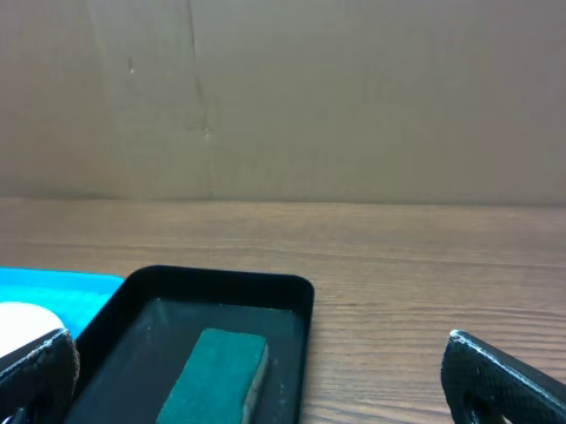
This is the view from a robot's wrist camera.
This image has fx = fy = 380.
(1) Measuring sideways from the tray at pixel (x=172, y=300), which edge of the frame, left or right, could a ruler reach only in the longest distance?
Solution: right
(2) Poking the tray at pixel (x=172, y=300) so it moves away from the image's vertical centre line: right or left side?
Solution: right
